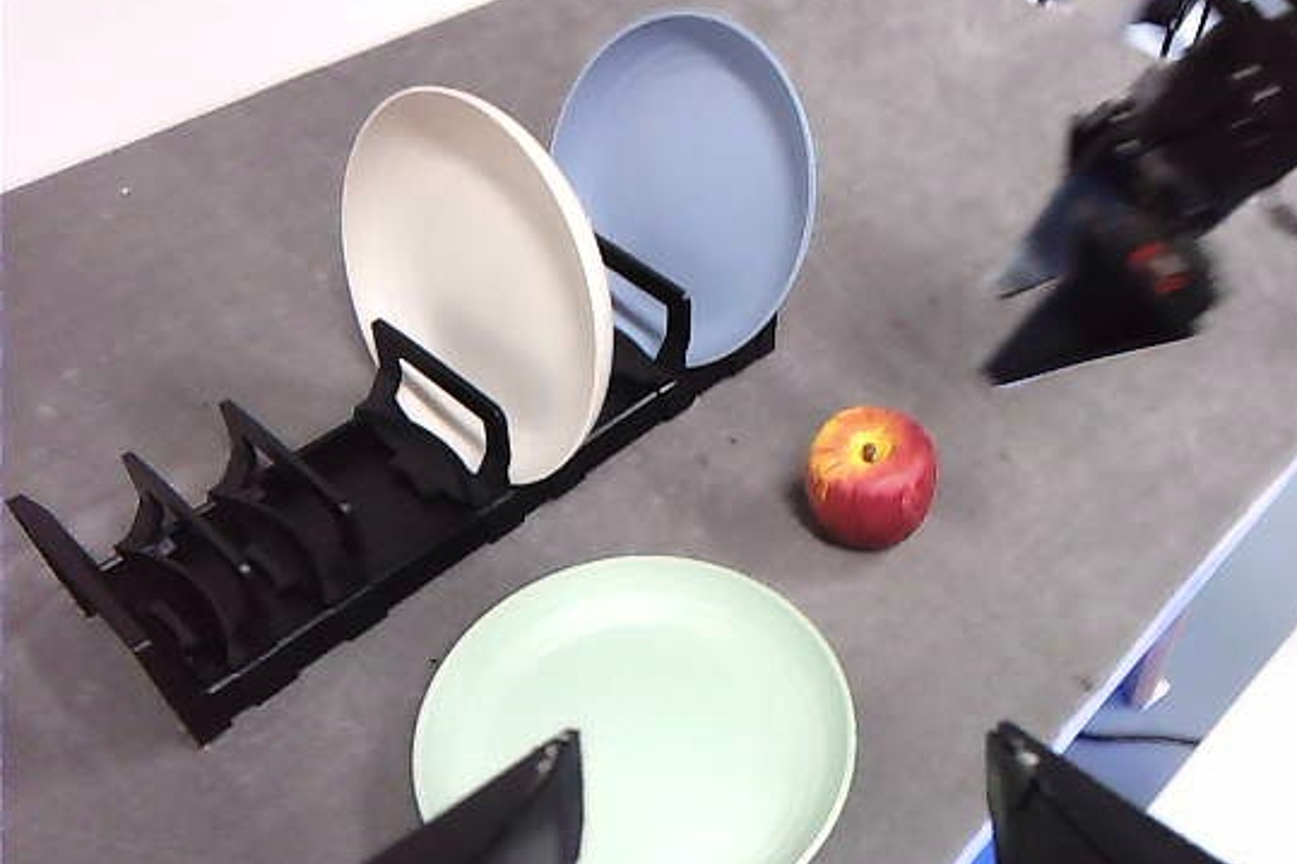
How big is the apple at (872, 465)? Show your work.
Actual size ≈ 7.5 cm
Opposite edges: (872, 407), (872, 547)
Apparent size = 547 - 407 = 140 px
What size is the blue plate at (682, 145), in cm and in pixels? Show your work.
Actual size ≈ 18.6 cm
Opposite edges: (614, 40), (788, 291)
Apparent size = sqrt((788 - 614)^2 + (291 - 40)^2) = 305 px
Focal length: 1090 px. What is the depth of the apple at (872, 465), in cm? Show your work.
Distance from the camera = focal length * actual size / apparent size = 1090 * 7.5 / 140 = 58.4 cm
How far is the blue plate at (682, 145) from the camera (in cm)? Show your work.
Distance from the camera = focal length * actual size / apparent size = 1090 * 18.6 / 305 = 66.5 cm
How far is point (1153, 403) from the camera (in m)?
0.699
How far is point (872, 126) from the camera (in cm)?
88.5
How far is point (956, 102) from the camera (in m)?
0.915
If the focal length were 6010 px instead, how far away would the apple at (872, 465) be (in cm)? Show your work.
Distance from the camera = focal length * actual size / apparent size = 6010 * 7.5 / 140 = 322.0 cm
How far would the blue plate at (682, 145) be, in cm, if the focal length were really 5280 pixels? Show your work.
Distance from the camera = focal length * actual size / apparent size = 5280 * 18.6 / 305 = 322.0 cm
